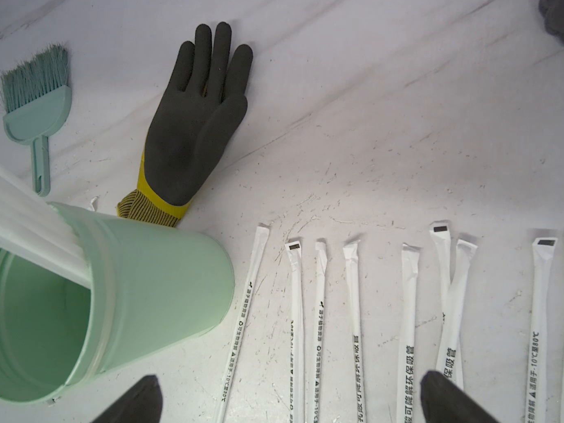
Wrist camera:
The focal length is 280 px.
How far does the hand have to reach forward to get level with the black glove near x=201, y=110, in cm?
It's 25.7 centimetres.
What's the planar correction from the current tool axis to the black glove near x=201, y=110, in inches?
It's 3.8 inches left and 2.6 inches up.
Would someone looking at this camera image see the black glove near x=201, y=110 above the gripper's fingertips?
Yes.
